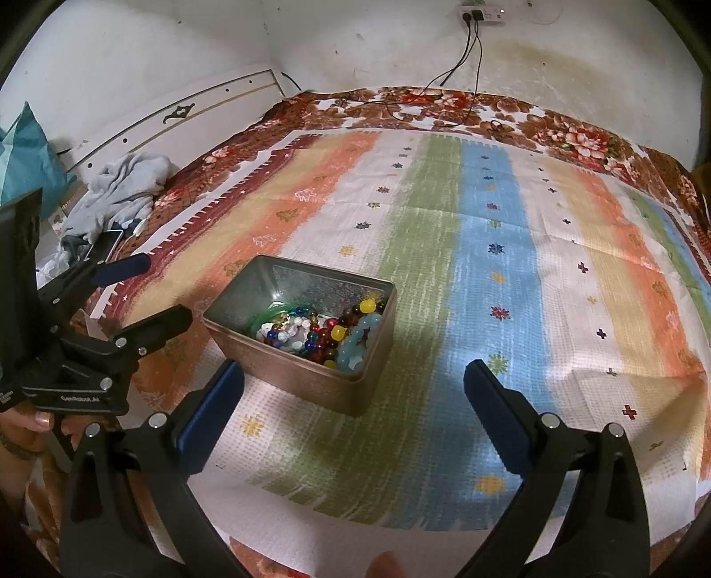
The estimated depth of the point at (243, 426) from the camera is twenty centimetres.
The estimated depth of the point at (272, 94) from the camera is one hundred two centimetres.
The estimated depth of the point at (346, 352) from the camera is twenty-five centimetres.
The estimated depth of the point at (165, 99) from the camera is sixty-two centimetres.
